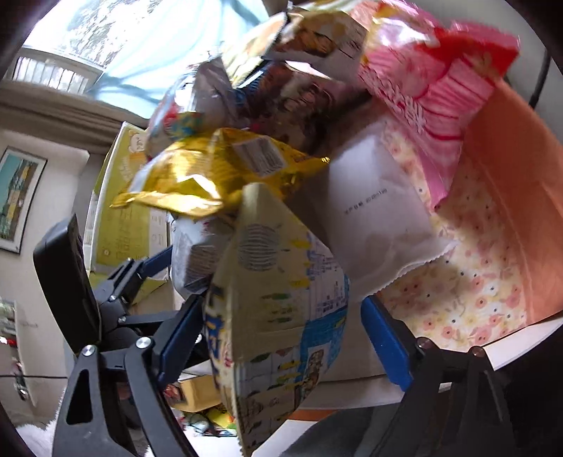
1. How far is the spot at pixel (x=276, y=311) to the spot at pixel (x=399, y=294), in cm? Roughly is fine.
Best guess: 10 centimeters.
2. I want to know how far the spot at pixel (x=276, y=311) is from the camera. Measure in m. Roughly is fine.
Depth: 0.07 meters.
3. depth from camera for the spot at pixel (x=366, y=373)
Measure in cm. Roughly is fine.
Maybe 12 centimeters.
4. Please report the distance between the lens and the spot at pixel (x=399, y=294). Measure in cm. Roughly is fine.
The camera is 13 centimeters from the spot at pixel (x=399, y=294).
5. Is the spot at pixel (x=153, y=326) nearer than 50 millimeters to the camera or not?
No
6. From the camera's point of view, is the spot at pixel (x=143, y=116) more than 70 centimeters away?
Yes
